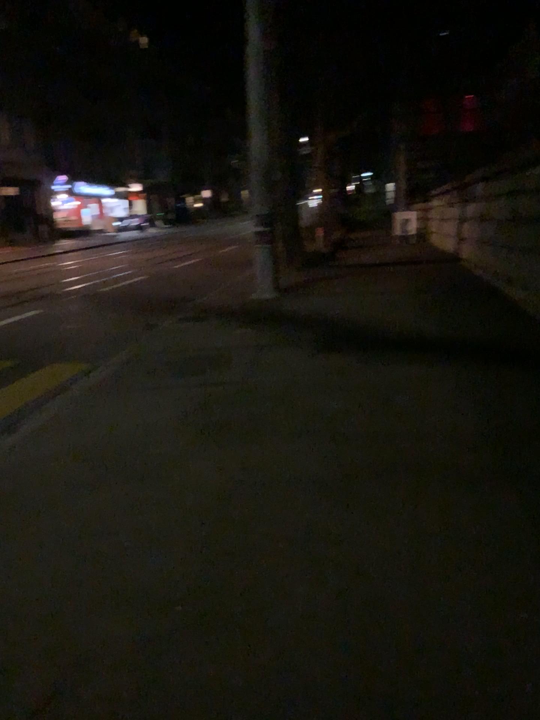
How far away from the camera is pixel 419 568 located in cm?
265

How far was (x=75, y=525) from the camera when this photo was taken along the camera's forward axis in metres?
3.32

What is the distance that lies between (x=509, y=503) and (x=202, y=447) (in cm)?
209

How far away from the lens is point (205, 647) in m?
2.26

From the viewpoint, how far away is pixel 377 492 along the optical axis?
11.1 ft

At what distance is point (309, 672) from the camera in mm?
2092

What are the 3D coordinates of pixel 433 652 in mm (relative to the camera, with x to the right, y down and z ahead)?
(589, 1077, 2146)

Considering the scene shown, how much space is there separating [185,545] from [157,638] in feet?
2.29

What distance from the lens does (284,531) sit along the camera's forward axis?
3.06 meters

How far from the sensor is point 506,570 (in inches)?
103

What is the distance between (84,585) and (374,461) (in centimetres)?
190

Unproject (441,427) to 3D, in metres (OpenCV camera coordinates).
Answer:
(1.24, 0.54, 4.31)

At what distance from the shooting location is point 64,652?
7.46 ft

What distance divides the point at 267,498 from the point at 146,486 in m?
0.81

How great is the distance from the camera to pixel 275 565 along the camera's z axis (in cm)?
277

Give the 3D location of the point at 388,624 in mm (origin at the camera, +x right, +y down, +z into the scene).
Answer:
(460, 1050, 2307)
